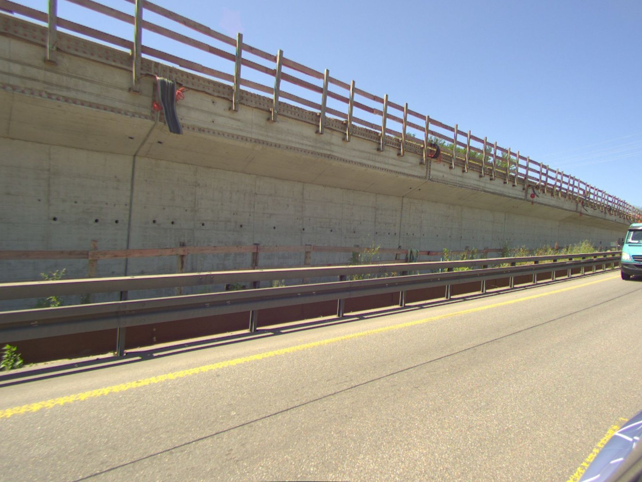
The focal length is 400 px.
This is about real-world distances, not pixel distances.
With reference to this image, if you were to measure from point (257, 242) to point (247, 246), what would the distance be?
6.48 feet

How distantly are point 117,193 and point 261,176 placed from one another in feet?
12.4

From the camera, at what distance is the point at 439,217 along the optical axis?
57.4 ft

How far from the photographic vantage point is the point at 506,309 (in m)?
8.69

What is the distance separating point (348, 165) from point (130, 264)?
6.58m

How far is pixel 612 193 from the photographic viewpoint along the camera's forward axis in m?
35.6

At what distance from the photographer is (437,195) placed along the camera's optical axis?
16.8 meters

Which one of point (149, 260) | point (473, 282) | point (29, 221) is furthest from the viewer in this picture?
point (473, 282)

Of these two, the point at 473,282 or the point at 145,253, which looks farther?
the point at 473,282

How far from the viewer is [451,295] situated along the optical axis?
10.4 metres

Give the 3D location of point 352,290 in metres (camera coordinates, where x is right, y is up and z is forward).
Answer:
(0.56, -0.87, 7.39)

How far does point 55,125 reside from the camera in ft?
23.5

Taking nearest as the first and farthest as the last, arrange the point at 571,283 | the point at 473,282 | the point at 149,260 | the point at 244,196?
the point at 149,260, the point at 244,196, the point at 473,282, the point at 571,283

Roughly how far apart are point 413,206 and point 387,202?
1689 mm

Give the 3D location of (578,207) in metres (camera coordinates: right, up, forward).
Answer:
(17.86, 2.24, 28.37)

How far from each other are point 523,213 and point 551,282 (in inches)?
424

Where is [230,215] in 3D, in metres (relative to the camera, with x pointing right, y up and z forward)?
(-2.38, 0.64, 10.35)

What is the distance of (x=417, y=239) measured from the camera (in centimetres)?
1635

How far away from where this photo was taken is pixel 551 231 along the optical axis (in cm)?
2802

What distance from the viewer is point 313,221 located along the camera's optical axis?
12391 mm

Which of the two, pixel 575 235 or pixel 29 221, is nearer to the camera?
pixel 29 221

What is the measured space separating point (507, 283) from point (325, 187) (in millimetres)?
7313

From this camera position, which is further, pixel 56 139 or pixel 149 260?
pixel 149 260
